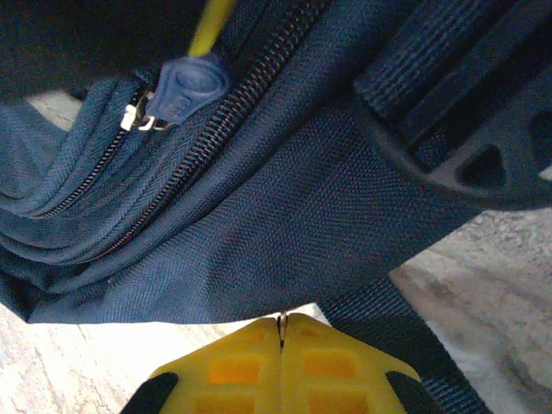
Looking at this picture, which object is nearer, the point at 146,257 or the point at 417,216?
the point at 417,216

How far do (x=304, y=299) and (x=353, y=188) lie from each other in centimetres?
2.9

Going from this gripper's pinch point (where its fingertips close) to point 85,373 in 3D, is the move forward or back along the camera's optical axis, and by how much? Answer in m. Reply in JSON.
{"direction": "forward", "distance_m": 0.090}

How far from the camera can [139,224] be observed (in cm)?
9.2

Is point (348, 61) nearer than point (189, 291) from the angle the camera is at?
Yes

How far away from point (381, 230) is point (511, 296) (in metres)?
0.04

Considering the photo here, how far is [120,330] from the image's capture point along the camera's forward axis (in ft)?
0.54

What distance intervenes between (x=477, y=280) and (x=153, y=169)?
0.09 metres

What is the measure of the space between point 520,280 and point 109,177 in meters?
0.11

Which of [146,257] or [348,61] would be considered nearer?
[348,61]

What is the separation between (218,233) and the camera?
3.25 inches

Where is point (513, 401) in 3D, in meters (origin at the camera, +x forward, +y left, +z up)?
(0.081, -0.057, -0.047)

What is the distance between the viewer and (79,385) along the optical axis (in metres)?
0.19

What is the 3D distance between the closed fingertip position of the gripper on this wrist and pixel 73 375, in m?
0.16

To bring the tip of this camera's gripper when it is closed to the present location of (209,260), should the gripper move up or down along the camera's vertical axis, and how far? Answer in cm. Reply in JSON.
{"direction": "up", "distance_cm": 2.2}

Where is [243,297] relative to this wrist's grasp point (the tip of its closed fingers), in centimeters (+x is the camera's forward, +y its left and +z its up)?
(-1.0, 0.9, 1.3)

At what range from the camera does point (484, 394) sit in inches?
3.32

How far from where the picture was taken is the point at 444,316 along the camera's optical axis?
0.289 ft

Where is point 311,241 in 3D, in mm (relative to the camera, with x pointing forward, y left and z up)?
(75, -8, -8)

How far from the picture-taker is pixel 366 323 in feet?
0.30

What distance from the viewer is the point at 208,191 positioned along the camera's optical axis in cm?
8.0

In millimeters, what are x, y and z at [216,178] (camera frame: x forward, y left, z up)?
(78, 14, 6)

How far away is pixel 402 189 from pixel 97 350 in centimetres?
18.1

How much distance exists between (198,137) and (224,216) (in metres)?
0.02

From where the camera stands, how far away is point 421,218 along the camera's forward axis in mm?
68
